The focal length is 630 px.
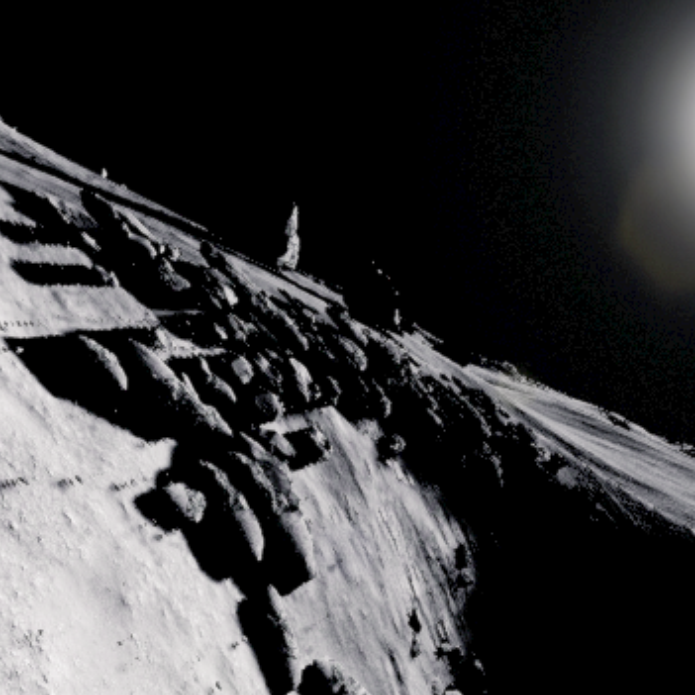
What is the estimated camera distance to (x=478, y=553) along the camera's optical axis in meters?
22.6

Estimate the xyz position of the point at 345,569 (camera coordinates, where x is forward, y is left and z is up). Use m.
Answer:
(14.87, 0.03, -5.43)

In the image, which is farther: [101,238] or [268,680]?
[101,238]

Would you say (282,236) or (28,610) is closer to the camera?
(28,610)

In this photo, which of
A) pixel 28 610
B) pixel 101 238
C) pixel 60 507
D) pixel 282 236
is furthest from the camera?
pixel 282 236

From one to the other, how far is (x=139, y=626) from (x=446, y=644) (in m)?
11.3

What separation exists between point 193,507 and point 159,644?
2.62 metres

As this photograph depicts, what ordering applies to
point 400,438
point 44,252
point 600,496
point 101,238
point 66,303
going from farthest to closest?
point 600,496
point 400,438
point 101,238
point 44,252
point 66,303

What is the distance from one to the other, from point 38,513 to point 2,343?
10.0 feet

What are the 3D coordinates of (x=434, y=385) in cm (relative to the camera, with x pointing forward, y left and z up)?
(3002, -425, -194)

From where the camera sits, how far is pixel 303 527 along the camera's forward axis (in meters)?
13.3

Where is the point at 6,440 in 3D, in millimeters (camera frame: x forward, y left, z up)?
(8669, 4222, -1277)

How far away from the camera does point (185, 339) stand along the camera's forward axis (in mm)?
15489

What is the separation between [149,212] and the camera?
5356 cm

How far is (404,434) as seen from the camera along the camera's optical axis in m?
23.7

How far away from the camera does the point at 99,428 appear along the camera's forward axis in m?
10.6

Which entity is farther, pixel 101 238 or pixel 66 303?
pixel 101 238

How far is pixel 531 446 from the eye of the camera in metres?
32.3

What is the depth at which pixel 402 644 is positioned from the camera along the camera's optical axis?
1513cm

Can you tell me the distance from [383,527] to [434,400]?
988cm

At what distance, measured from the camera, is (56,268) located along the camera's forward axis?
44.4ft

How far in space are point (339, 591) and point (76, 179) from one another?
44.0 metres

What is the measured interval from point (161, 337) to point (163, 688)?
7.15 meters
